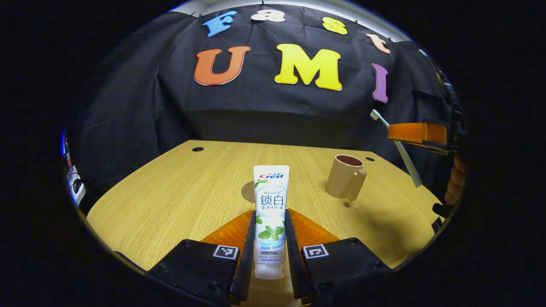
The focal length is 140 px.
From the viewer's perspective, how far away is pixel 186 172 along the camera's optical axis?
1.174ft

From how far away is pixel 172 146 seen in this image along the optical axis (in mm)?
634

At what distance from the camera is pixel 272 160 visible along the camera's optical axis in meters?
0.51

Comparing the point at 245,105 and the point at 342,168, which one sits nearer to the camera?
the point at 342,168

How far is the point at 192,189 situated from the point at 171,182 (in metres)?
0.08

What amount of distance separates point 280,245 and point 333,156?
22.01 inches

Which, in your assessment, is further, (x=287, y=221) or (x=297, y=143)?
(x=297, y=143)

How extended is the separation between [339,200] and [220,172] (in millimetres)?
338

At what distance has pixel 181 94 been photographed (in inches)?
20.65

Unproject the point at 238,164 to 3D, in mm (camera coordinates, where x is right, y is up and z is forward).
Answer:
(-109, -31, 446)

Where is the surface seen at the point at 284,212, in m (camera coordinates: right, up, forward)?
(0.014, -0.064, 0.126)

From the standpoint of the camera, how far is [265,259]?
0.10 m

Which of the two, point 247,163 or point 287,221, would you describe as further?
point 247,163

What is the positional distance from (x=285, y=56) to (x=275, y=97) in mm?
261

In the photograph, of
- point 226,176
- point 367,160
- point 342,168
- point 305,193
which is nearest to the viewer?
point 342,168

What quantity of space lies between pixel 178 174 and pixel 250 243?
36.4 centimetres

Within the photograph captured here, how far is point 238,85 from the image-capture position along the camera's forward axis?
0.55 meters

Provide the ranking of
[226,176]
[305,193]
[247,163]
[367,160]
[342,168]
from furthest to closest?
[367,160] > [247,163] > [226,176] > [305,193] > [342,168]

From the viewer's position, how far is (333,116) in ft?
2.00

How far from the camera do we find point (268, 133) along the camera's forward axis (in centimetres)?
65.4

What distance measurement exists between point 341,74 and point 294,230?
2.524 feet

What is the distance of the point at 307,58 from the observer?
1.605 feet

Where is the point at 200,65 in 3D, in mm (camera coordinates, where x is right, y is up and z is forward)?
(-360, 530, 482)
